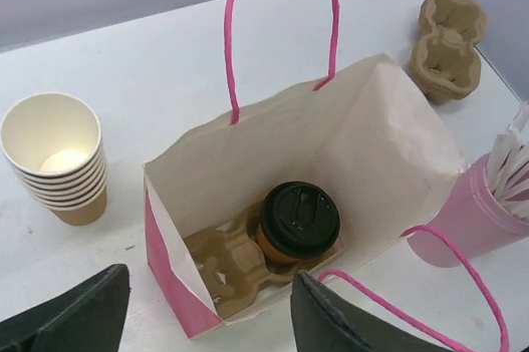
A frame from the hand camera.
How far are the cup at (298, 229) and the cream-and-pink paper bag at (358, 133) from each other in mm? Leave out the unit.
114
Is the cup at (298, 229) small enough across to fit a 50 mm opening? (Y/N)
N
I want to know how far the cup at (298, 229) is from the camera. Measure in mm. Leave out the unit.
418
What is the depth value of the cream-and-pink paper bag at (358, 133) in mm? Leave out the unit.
357
